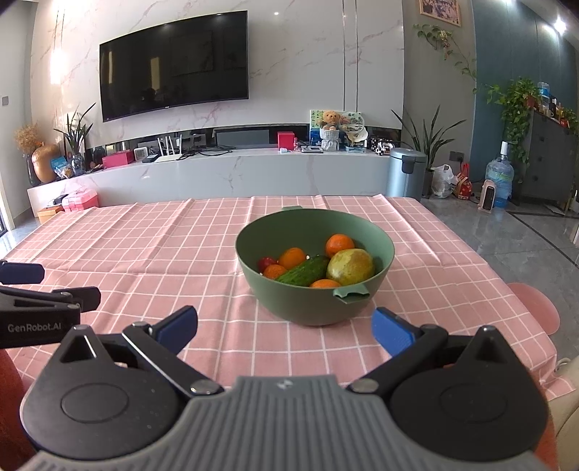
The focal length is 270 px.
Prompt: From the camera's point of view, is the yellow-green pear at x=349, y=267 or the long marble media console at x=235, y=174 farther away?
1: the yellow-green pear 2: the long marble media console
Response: 2

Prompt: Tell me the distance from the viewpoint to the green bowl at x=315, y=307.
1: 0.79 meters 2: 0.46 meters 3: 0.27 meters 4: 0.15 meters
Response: 3

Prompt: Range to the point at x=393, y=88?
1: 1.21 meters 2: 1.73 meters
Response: 2

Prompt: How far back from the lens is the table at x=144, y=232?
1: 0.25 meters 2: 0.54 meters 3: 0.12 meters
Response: 2

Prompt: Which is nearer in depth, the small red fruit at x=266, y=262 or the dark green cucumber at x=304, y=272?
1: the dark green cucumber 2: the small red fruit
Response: 1

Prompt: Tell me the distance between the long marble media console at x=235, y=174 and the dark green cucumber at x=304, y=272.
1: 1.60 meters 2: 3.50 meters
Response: 1

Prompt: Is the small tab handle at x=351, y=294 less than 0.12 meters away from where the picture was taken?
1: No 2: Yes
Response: 1

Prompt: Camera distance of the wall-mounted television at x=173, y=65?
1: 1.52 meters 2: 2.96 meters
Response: 1

